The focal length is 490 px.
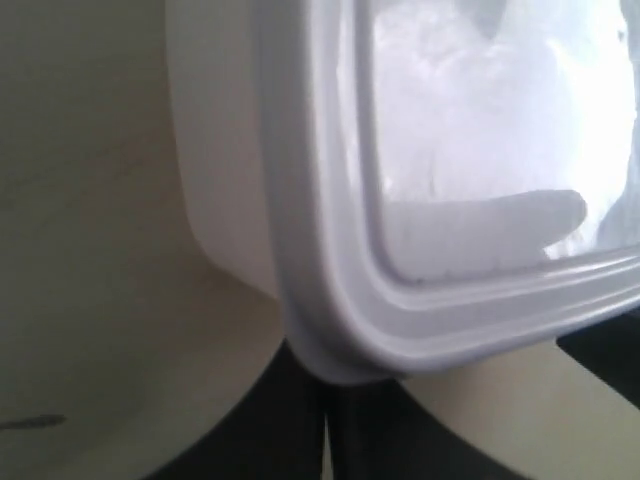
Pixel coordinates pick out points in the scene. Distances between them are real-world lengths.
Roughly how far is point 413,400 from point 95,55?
0.299ft

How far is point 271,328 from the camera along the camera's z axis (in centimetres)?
13.5

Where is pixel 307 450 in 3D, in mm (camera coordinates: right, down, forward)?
(-1, 30, 64)

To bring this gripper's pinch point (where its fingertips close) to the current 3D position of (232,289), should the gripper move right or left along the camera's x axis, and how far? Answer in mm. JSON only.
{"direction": "left", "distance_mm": 24}

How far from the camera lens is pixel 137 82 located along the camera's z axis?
0.357ft

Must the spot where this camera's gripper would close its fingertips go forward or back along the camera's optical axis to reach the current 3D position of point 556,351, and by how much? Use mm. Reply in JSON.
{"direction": "forward", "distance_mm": 101}

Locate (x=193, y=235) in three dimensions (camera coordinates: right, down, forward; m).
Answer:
(-0.030, 0.004, 0.120)

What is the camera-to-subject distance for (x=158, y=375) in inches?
4.65

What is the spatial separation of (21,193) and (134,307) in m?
0.034

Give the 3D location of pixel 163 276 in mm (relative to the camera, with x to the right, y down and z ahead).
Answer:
(-36, 14, 116)

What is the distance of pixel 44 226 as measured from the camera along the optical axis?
0.101 metres

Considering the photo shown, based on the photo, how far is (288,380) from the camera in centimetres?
8.5

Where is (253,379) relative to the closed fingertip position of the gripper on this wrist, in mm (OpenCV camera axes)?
(-19, 12, 14)

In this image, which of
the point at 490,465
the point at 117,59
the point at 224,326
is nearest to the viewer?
the point at 490,465

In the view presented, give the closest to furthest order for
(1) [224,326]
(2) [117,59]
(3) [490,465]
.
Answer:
(3) [490,465] → (2) [117,59] → (1) [224,326]

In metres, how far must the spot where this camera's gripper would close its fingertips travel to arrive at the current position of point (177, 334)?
0.036

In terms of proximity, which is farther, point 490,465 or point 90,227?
point 90,227

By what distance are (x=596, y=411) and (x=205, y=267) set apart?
22.6cm

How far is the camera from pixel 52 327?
4.09 inches

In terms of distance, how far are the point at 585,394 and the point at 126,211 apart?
232 millimetres

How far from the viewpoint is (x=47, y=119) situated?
0.100m

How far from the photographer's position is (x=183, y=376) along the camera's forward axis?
12.2 centimetres

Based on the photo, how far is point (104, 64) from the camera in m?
0.105

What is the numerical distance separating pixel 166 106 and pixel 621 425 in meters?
0.286

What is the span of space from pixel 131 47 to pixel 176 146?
23mm

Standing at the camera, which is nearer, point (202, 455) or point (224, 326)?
point (202, 455)
